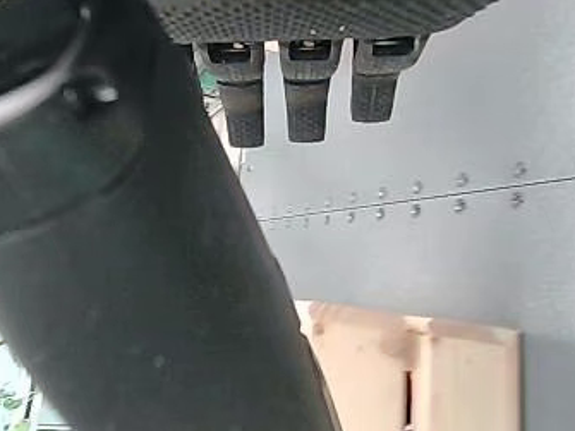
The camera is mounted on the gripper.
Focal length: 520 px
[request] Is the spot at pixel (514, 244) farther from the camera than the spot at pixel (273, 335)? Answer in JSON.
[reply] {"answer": true}
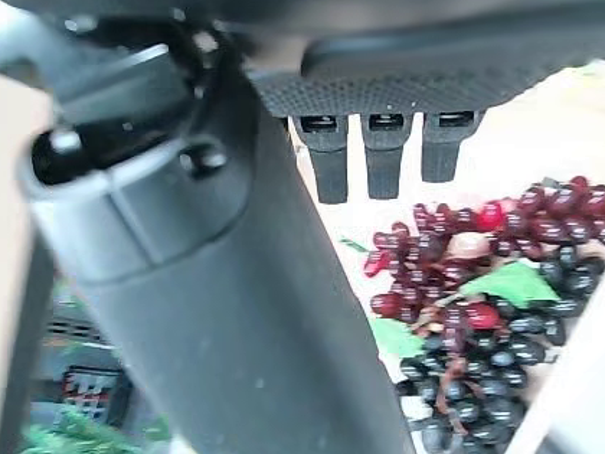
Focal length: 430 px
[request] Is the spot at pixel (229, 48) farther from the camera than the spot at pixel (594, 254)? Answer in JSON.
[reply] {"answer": false}
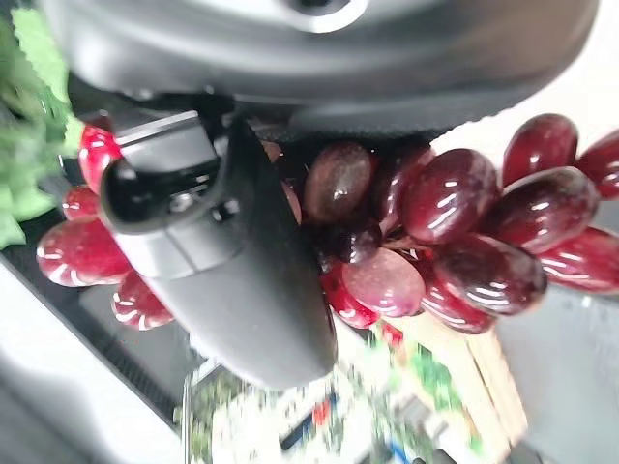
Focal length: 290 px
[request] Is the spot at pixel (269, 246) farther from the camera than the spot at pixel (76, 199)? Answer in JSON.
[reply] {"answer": false}
